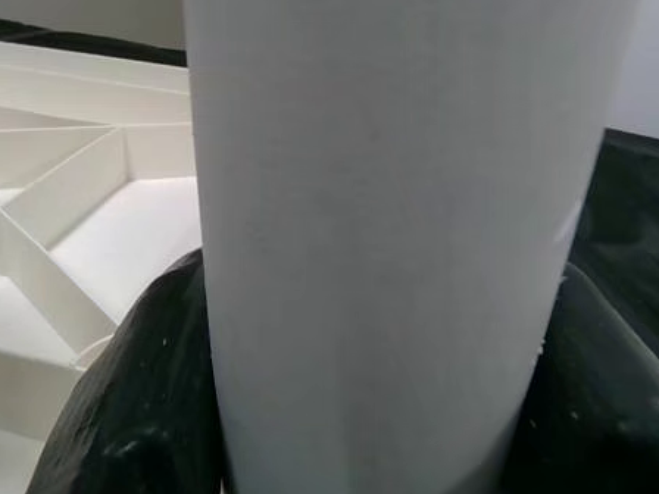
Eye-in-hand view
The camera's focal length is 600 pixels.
### Where along the depth axis is the spot at pixel 143,382, counting from the camera, in inches?
2.3

### Compute the depth of the spot at pixel 134,313 in camera coordinates. [inches]
2.8

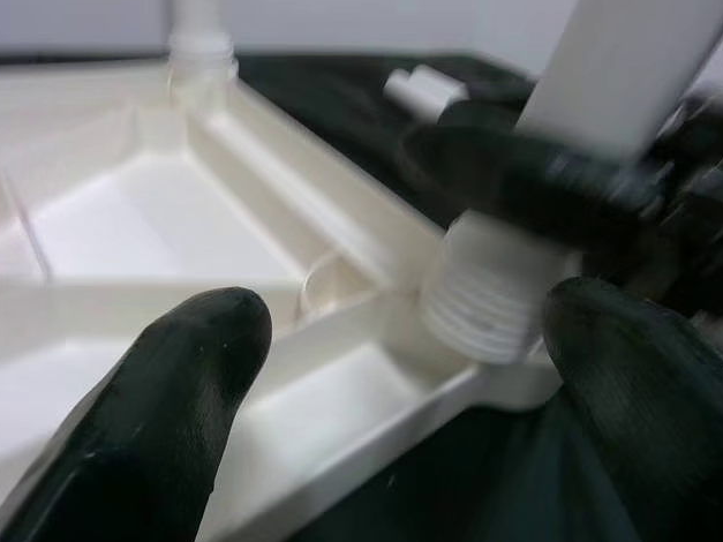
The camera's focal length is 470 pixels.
### Where along the depth axis is the spot at pixel 331,430, counting from the camera, in inches?
7.0

### Compute the depth of the spot at pixel 384,276 in camera coordinates. [inches]
8.8

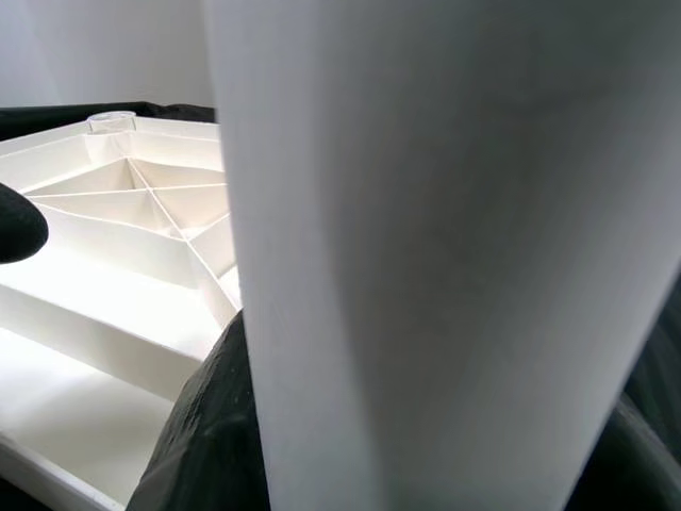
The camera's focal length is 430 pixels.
### Where along the depth axis is the spot at pixel 271,440, counting from the camera, in inches?
2.5

### Compute the depth of the spot at pixel 266,441 in camera coordinates. [inches]
2.5

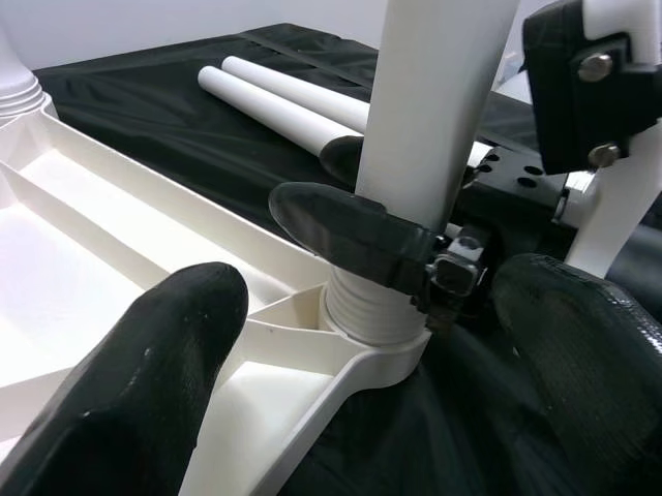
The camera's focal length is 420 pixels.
### Where along the depth axis is the spot at pixel 472,113, counting from the camera, in inches?
5.4

### Compute the depth of the spot at pixel 497,447 in camera coordinates. [inches]
7.2

